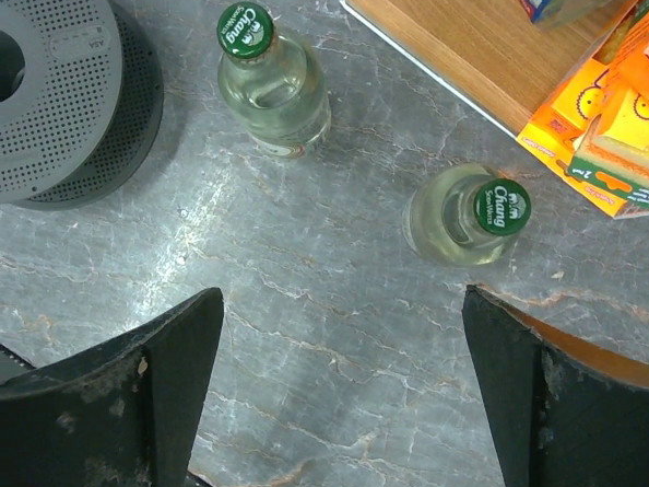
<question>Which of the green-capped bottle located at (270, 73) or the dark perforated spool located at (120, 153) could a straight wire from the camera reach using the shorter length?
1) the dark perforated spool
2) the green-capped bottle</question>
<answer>2</answer>
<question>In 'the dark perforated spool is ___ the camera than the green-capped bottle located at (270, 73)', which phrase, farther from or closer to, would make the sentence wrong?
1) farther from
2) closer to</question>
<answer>2</answer>
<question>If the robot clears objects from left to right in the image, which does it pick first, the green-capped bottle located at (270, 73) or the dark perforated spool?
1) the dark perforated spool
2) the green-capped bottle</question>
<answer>1</answer>
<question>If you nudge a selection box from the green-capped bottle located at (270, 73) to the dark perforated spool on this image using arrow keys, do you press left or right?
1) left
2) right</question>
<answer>1</answer>
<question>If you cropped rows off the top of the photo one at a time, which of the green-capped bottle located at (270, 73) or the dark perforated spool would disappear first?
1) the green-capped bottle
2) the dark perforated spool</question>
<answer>1</answer>
